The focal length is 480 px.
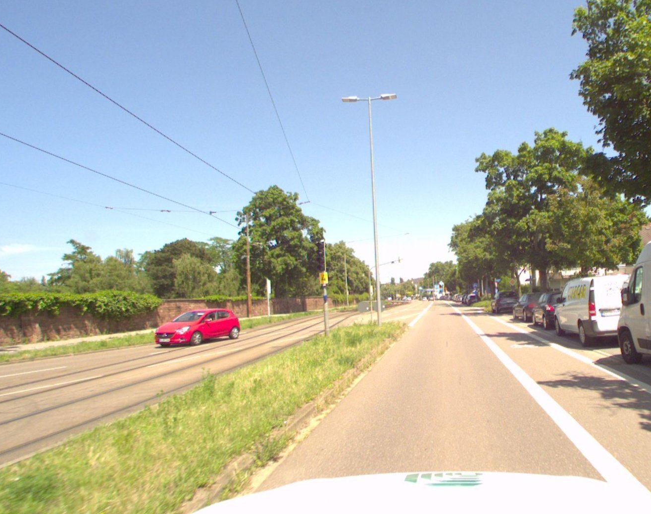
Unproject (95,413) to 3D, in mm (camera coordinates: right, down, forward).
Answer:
(-3298, 2358, 8111)

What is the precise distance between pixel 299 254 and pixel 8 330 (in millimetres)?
36808

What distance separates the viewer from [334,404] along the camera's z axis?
6793mm

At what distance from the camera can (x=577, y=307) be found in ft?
39.4

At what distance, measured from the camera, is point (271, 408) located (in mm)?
5877

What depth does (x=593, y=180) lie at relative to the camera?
13.2 meters

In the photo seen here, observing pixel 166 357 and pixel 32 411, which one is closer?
pixel 32 411

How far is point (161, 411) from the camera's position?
6.58 metres

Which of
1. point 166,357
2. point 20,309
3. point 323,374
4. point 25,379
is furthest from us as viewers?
point 20,309

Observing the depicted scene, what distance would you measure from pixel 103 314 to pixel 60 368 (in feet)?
57.7

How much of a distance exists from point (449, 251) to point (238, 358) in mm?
60405

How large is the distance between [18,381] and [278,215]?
50.9m

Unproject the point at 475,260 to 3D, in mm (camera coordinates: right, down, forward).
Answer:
(19337, 370, 58434)

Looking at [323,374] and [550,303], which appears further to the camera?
[550,303]

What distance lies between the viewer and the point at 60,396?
1023cm

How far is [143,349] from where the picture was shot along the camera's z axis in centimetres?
2140

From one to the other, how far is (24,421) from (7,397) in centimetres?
307

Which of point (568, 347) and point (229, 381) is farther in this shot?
point (568, 347)

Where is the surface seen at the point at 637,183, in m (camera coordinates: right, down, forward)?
(9.21, -2.23, 12.64)

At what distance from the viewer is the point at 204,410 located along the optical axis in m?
6.41

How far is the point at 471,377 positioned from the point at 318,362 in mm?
3027

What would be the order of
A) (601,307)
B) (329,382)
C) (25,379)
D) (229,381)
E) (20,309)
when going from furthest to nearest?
1. (20,309)
2. (25,379)
3. (601,307)
4. (229,381)
5. (329,382)

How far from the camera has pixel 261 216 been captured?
68.1 metres
